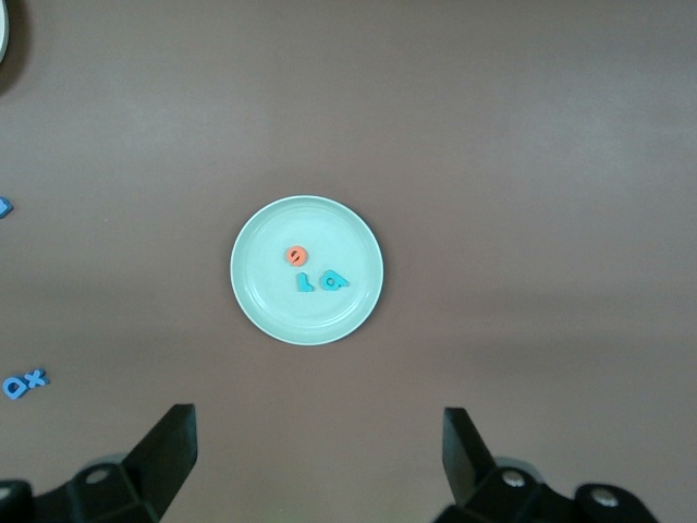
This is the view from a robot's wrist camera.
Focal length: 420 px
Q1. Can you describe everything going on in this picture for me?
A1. A round mint-green plate sits near the middle of a plain grey-brown surface, holding one orange and two teal letter-shaped pieces. A few blue letter-like pieces lie near the left edge, and a pale rounded edge of something shows at the top left corner. Two black gripper fingers reach in from the bottom.

Q2. Let me know the depth of the green plate at <263, 300>. In centimeters, please. Round it.
A2. 57

Q3. At what distance from the camera does point <528, 403> appear? In centimeters, please. Round it.
A3. 59

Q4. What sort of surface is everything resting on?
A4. A plain, smooth grey-brown surface

Q5. Estimate depth: point <433, 295>. In centimeters, please. Round it.
A5. 57

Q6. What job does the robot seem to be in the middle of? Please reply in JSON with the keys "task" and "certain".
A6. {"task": "possibly sorting or moving small letter-shaped pieces on or off a plate", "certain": false}

